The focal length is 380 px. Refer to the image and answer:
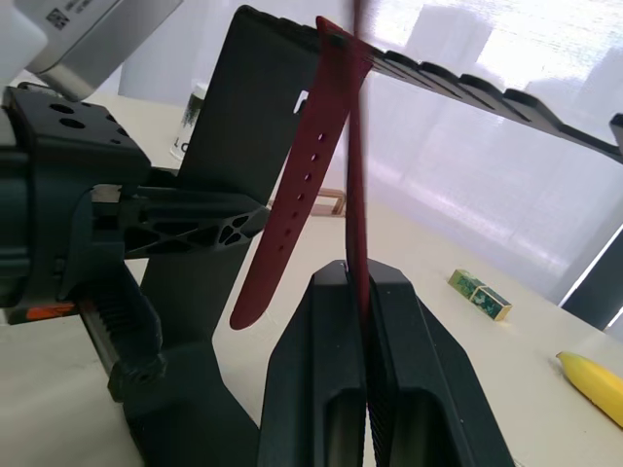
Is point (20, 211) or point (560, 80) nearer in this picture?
point (20, 211)

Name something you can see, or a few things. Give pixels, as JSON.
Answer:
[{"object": "plain strap", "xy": [357, 186]}]

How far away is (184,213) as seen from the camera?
0.409 ft

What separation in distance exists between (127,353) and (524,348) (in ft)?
1.360

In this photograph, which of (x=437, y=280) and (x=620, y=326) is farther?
(x=620, y=326)

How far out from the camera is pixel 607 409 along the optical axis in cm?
33.3

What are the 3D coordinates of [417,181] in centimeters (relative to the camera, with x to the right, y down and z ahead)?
(22.4, -10.4, 80.5)

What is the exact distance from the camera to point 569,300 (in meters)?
0.669

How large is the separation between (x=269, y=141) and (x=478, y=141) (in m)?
0.690

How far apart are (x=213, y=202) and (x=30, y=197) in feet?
0.174

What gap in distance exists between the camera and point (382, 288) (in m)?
0.072

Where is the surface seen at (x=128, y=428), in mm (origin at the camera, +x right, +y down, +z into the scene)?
(-81, 87, 166)

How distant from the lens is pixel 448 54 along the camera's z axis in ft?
2.387

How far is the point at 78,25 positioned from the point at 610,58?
77.4 centimetres

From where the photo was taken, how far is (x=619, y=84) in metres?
0.600

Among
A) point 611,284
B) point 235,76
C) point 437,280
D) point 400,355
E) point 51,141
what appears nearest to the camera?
point 400,355

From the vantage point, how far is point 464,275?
0.467 metres

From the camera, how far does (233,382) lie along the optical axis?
21.1 centimetres
